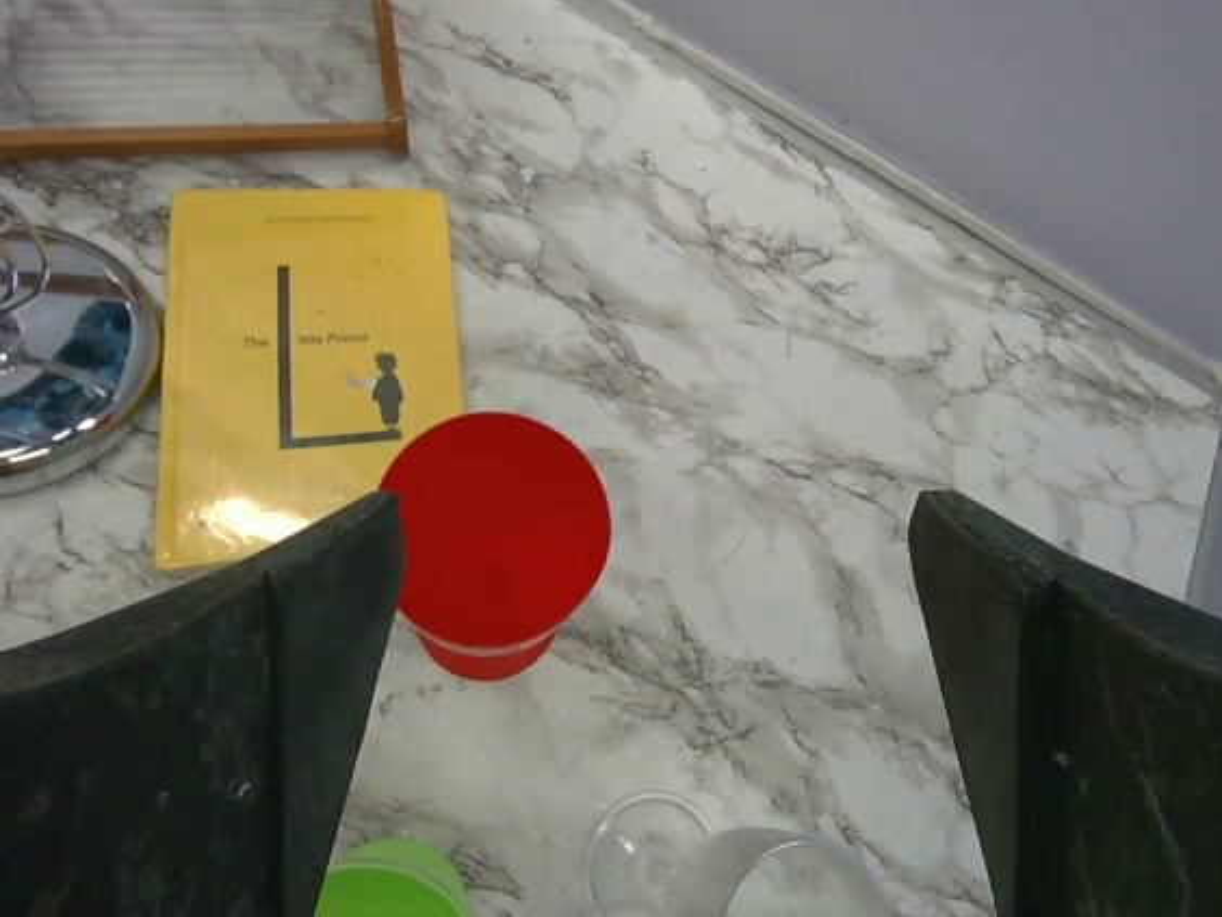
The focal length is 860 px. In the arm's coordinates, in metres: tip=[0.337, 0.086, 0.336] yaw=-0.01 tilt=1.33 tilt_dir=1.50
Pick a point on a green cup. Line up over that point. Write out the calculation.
Green cup: at (382, 879)
Where the gripper would land: (522, 702)
Gap right in the picture ≈ -0.048 m
Gap up in the picture ≈ -0.067 m
Picture right, in the arm's axes = (cos(yaw), sin(yaw)) = (cos(-0.01), sin(-0.01)) = (1.000, -0.010)
Picture up, in the arm's axes = (-sin(yaw), cos(yaw)) = (0.010, 1.000)
Move = gap right * picture right + gap up * picture up = -0.048 * (1.000, -0.010) + (-0.067) * (0.010, 1.000) = (-0.049, -0.067) m
Goal = tip + move = (0.337, 0.086) + (-0.049, -0.067) = (0.288, 0.019) m
Length of the move = sqrt((-0.049)^2 + (-0.067)^2) = 0.083 m
Lined up before moving (within 0.02 m)? 0.083 >= 0.02, so no
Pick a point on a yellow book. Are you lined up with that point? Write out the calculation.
Yellow book: at (310, 343)
Where the gripper would land: (522, 702)
Gap right in the picture ≈ -0.127 m
Gap up in the picture ≈ 0.180 m
Picture right, in the arm's axes = (cos(yaw), sin(yaw)) = (cos(-0.01), sin(-0.01)) = (1.000, -0.010)
Picture up, in the arm's axes = (-sin(yaw), cos(yaw)) = (0.010, 1.000)
Move = gap right * picture right + gap up * picture up = -0.127 * (1.000, -0.010) + 0.180 * (0.010, 1.000) = (-0.125, 0.181) m
Goal = tip + move = (0.337, 0.086) + (-0.125, 0.181) = (0.212, 0.267) m
Length of the move = sqrt((-0.125)^2 + 0.181^2) = 0.220 m
Lined up (within 0.02 m)? 0.220 >= 0.02, so no
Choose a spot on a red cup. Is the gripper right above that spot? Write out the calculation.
Red cup: at (503, 499)
Where the gripper would land: (522, 702)
Gap right in the picture ≈ -0.022 m
Gap up in the picture ≈ 0.051 m
Picture right, in the arm's axes = (cos(yaw), sin(yaw)) = (cos(-0.01), sin(-0.01)) = (1.000, -0.010)
Picture up, in the arm's axes = (-sin(yaw), cos(yaw)) = (0.010, 1.000)
Move = gap right * picture right + gap up * picture up = -0.022 * (1.000, -0.010) + 0.051 * (0.010, 1.000) = (-0.021, 0.051) m
Goal = tip + move = (0.337, 0.086) + (-0.021, 0.051) = (0.316, 0.137) m
Length of the move = sqrt((-0.021)^2 + 0.051^2) = 0.055 m
Lined up (within 0.02 m)? 0.055 >= 0.02, so no
